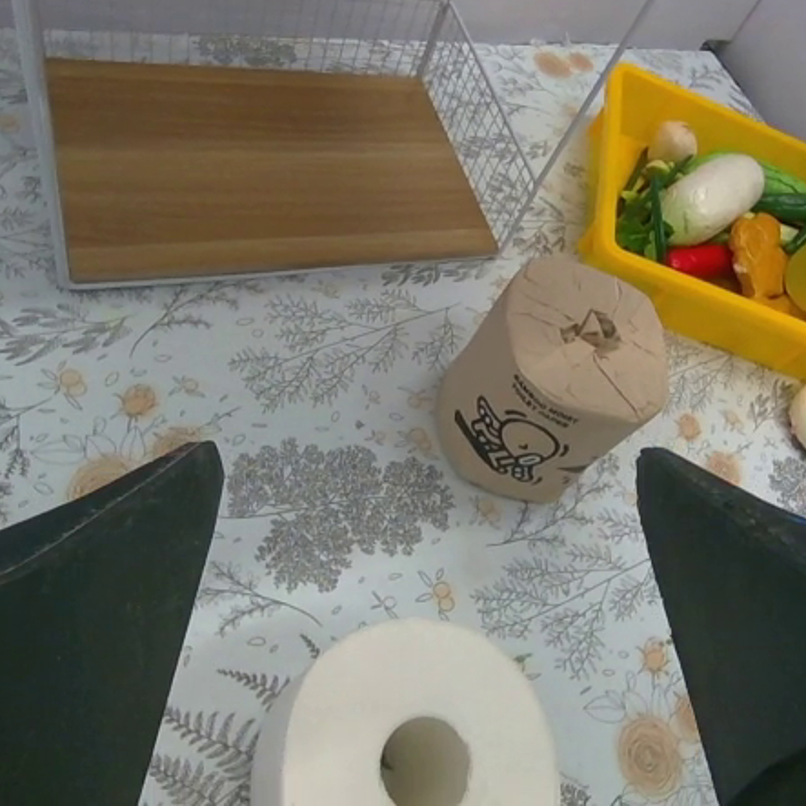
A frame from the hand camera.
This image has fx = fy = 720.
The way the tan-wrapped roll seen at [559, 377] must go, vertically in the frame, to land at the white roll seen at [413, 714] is down.
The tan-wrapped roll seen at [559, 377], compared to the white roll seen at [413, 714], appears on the right side in the image.
